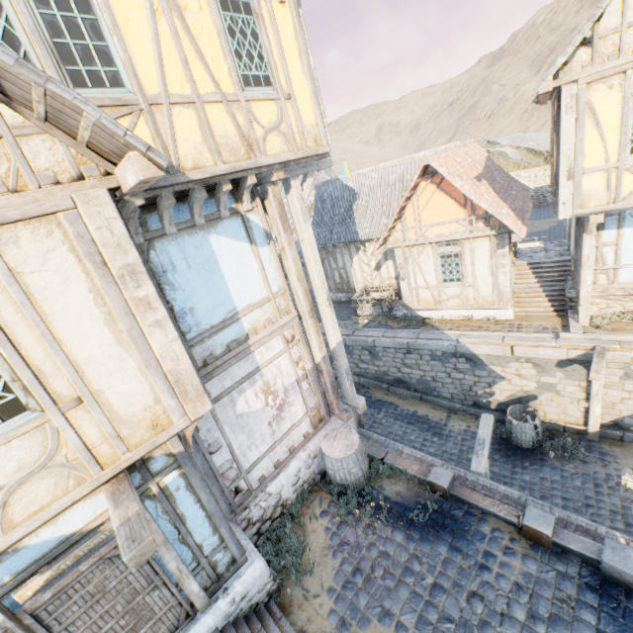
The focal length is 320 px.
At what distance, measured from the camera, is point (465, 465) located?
34.6ft

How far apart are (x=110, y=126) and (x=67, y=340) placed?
217cm

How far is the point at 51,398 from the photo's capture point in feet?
10.9

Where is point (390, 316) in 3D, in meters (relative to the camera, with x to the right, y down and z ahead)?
(3.37, 0.02, 14.47)

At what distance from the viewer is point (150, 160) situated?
10.4 ft

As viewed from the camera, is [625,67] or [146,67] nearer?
[146,67]

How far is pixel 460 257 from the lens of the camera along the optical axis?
11.9 m

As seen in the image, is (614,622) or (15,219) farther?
(614,622)

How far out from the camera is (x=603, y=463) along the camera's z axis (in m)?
9.52

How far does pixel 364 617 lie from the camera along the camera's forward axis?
5.13 metres

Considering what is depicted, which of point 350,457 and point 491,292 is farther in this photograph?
point 491,292

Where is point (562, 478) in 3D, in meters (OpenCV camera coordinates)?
(7.34, 4.83, 9.45)

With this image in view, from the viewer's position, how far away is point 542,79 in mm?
6793

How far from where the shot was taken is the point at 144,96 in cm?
405

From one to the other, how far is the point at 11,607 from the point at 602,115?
13.0m

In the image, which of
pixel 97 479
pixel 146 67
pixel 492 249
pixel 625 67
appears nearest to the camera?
pixel 97 479

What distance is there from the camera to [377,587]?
5441mm

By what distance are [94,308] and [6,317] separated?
0.70 metres

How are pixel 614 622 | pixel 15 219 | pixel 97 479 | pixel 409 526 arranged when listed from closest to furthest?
pixel 15 219 → pixel 97 479 → pixel 614 622 → pixel 409 526

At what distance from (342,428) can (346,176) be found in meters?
6.14

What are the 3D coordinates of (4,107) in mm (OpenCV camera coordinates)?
(-2944, -1974, 2986)

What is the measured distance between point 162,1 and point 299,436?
7.85m

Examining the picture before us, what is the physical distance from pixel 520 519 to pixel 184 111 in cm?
862
